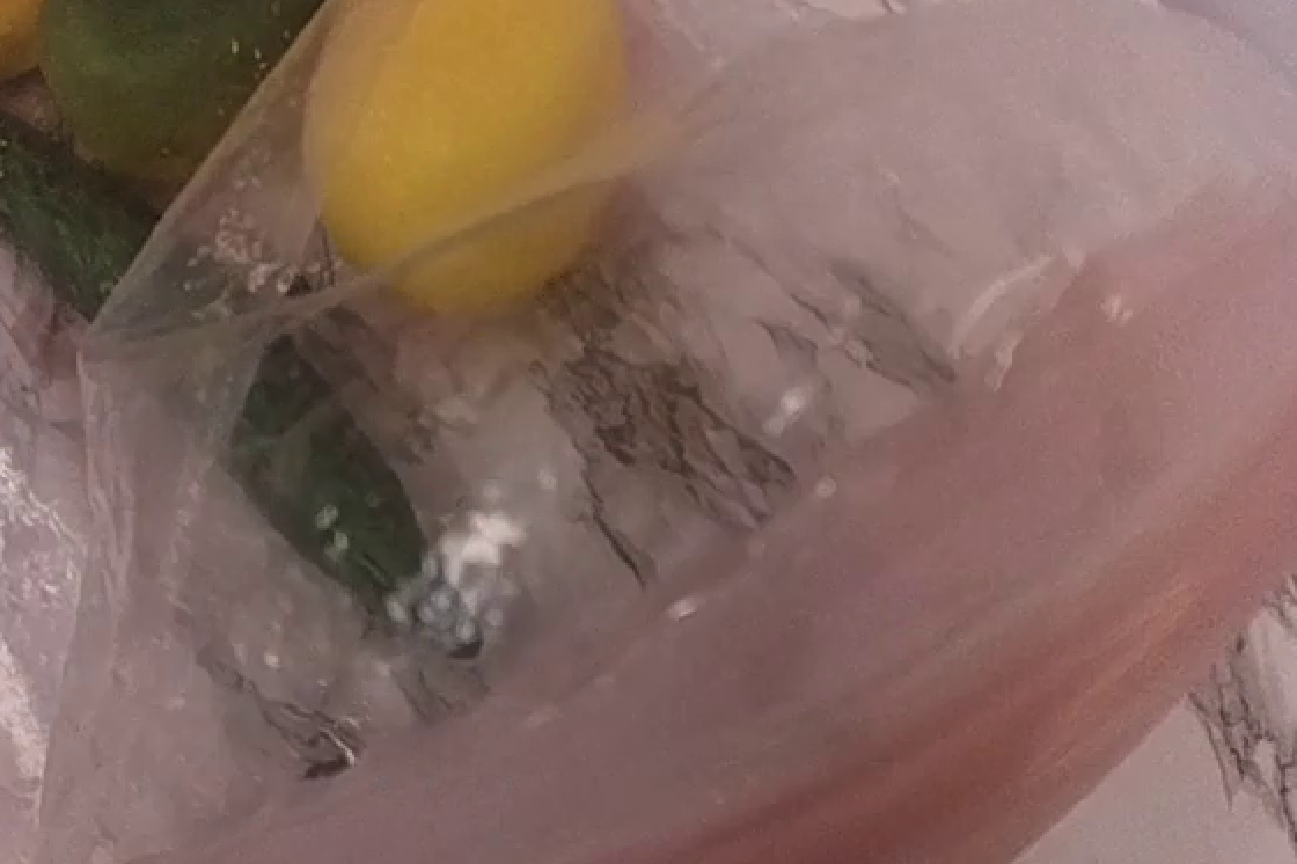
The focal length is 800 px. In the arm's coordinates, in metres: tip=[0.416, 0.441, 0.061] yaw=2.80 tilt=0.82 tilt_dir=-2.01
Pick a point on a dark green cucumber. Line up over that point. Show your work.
Dark green cucumber: pixel (320, 480)
Where the gripper would land: (560, 771)
Error right in the picture: about -0.044 m
Error up in the picture: about 0.053 m
Picture right, in the arm's axes = (cos(yaw), sin(yaw)) = (cos(2.80), sin(2.80)) = (-0.942, 0.335)
Picture up, in the arm's axes = (-sin(yaw), cos(yaw)) = (-0.335, -0.942)
Move = error right * picture right + error up * picture up = -0.044 * (-0.942, 0.335) + 0.053 * (-0.335, -0.942) = (0.024, -0.065) m
New position = tip + move = (0.416, 0.441) + (0.024, -0.065) = (0.440, 0.376) m
Length of the move = sqrt(0.024^2 + (-0.065)^2) = 0.069 m
Lined up to begin with (within 0.02 m)? 0.069 >= 0.02, so no
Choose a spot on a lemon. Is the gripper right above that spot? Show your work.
Lemon: pixel (473, 52)
Where the gripper would land: (560, 771)
Error right in the picture: about -0.017 m
Error up in the picture: about 0.114 m
Picture right, in the arm's axes = (cos(yaw), sin(yaw)) = (cos(2.80), sin(2.80)) = (-0.942, 0.335)
Picture up, in the arm's axes = (-sin(yaw), cos(yaw)) = (-0.335, -0.942)
Move = error right * picture right + error up * picture up = -0.017 * (-0.942, 0.335) + 0.114 * (-0.335, -0.942) = (-0.022, -0.113) m
New position = tip + move = (0.416, 0.441) + (-0.022, -0.113) = (0.394, 0.328) m
Length of the move = sqrt((-0.022)^2 + (-0.113)^2) = 0.115 m
Lined up (within 0.02 m)? 0.115 >= 0.02, so no
